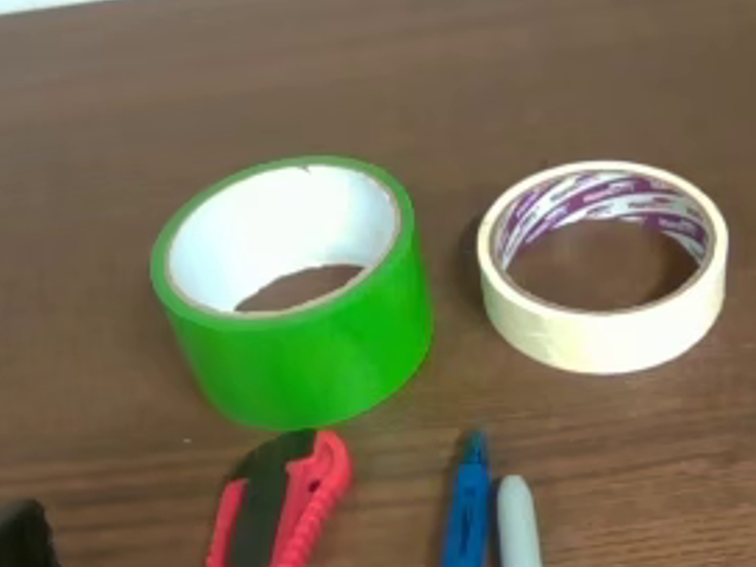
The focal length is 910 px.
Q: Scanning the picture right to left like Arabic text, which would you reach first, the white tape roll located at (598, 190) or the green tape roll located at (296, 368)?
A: the white tape roll
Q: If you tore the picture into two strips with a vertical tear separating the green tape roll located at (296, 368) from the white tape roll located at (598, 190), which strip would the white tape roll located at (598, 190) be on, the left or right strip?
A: right
